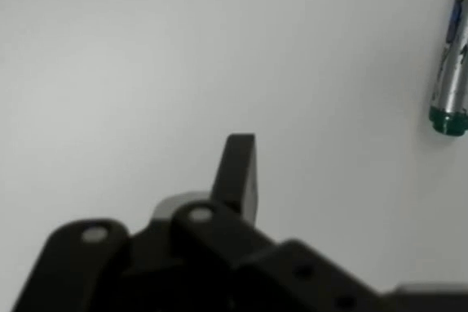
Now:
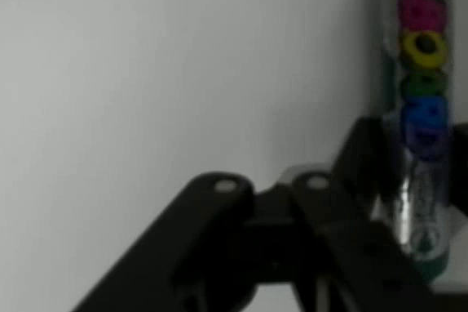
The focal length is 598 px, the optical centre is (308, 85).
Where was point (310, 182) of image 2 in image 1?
on the gripper
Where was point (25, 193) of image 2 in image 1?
[290, 71]
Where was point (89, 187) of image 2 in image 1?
[333, 71]
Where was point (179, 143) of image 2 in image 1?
[398, 46]
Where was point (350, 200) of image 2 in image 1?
on the gripper
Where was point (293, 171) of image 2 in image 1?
moved
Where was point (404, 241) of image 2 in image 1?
on the gripper
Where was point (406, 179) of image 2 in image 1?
on the gripper
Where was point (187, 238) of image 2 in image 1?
on the gripper
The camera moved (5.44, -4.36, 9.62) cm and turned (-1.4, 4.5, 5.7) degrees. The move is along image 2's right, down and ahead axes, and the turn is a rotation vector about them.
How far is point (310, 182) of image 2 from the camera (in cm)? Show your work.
In image 1: it moves with the camera, so can't triangulate
Depth ≈ 12.4 cm
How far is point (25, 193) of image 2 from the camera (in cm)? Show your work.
In image 1: (290, 71)
Lens distortion: small
Without the rotation = (290, 71) rotated by (1.4, -4.5, -5.7) degrees = (241, 60)
Shift in x = 241 - 25 = 216 px
Pixels from centre = 241 - 308 = -67 px
Depth = (focal length × move right - pixels from centre × move ahead) / shift = (598 × 5.44 - (-67) × 9.62) / 216 = (3253.12 - (-644.54)) / 216 = 3897.66 / 216 = 18.0 cm
